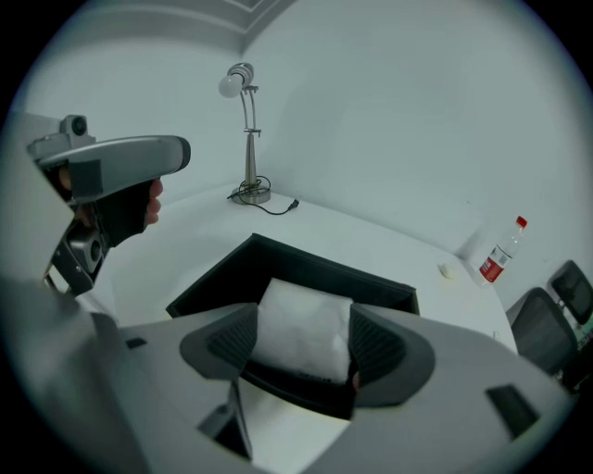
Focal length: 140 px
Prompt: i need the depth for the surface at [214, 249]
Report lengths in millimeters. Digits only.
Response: 275

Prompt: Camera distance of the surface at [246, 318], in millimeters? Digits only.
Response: 77

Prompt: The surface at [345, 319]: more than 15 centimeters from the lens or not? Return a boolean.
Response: False

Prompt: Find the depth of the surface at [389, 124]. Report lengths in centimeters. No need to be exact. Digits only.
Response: 29

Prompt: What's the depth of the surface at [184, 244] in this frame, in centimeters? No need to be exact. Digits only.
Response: 27

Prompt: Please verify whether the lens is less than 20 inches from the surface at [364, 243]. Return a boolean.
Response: True

